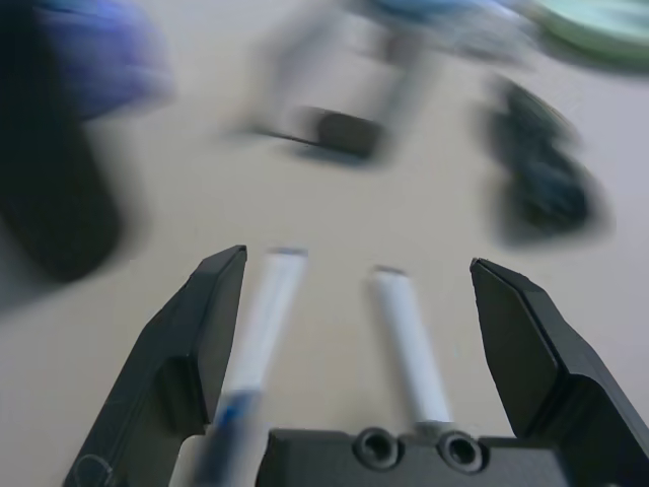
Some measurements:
The camera sees the spot at (92, 52) at a depth of 25 centimetres.
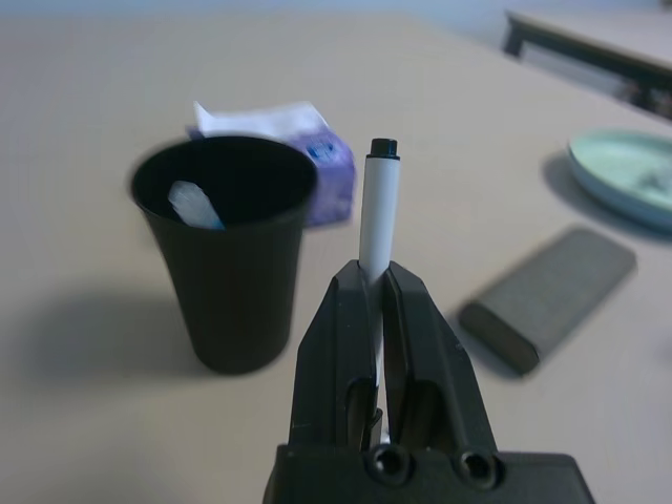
The camera sees the spot at (91, 34) at a depth of 71 centimetres.
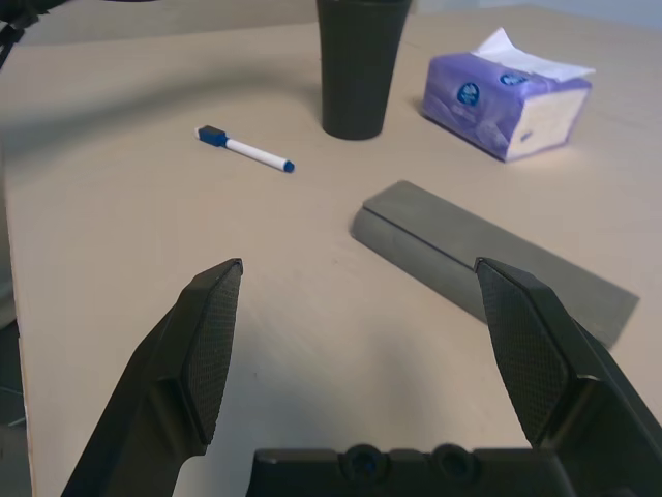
The camera sees the spot at (498, 223) at a depth of 30 centimetres.
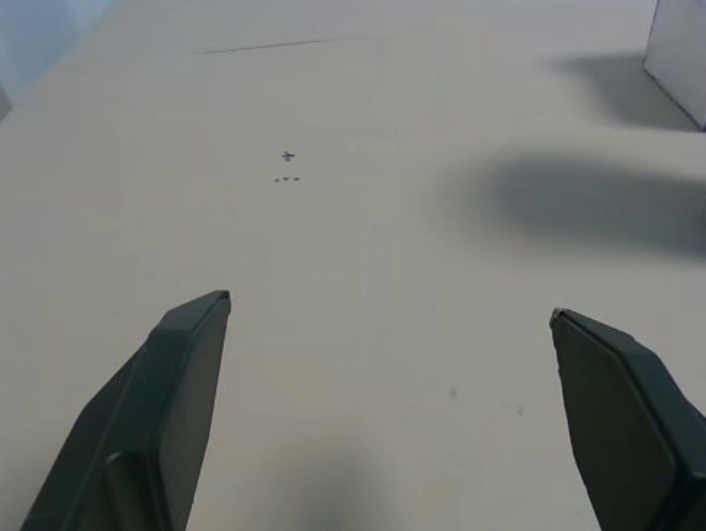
The camera sees the spot at (246, 345) at a depth of 23 centimetres.
